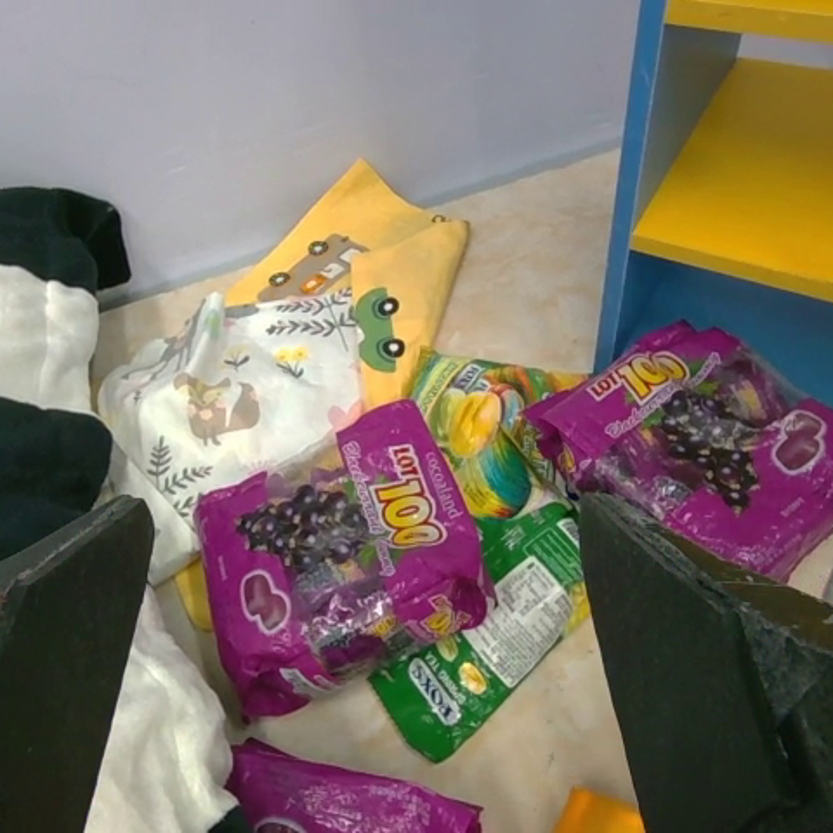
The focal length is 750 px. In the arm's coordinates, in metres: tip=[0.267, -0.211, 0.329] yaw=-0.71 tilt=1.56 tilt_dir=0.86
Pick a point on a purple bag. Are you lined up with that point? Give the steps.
Purple bag: pixel (344, 568)
Spot straight below the gripper: (448, 815)
Gap right in the picture ≈ -0.047 m
Gap up in the picture ≈ 0.116 m
Picture right, in the arm's axes = (cos(yaw), sin(yaw)) = (cos(-0.71), sin(-0.71)) = (0.758, -0.652)
Picture up, in the arm's axes = (-sin(yaw), cos(yaw)) = (0.652, 0.758)
Move = gap right × picture right + gap up × picture up = -0.047 × (0.758, -0.652) + 0.116 × (0.652, 0.758) = (0.040, 0.119) m
Goal = tip + move = (0.267, -0.211) + (0.040, 0.119) = (0.307, -0.092) m
Distance to move = √(0.040² + 0.119²) = 0.126 m
Lined up (within 0.02 m)? 0.126 ≥ 0.02, so no
